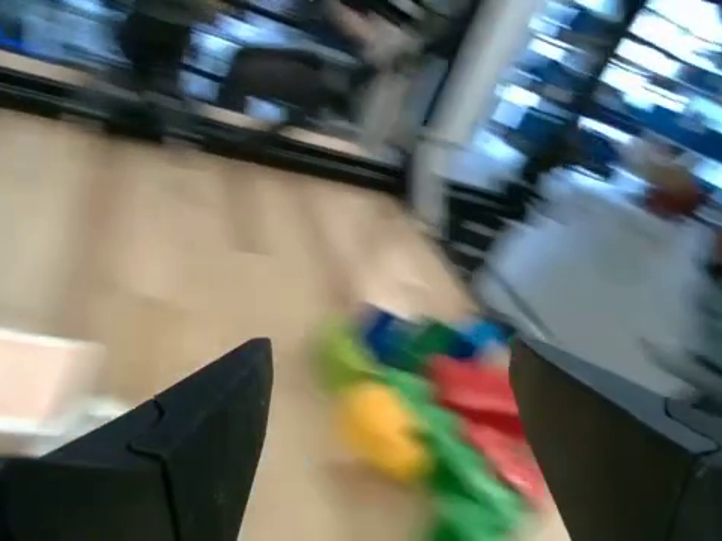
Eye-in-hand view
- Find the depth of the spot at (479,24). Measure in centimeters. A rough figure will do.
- It's about 61 cm away.
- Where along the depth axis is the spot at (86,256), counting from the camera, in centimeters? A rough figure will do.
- Around 37 cm.
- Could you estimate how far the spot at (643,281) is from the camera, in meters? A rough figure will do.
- It's about 3.40 m away.
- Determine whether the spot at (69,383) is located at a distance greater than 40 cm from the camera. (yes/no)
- no
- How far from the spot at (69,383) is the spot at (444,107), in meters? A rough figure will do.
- 0.56 m
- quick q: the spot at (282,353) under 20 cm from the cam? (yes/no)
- no
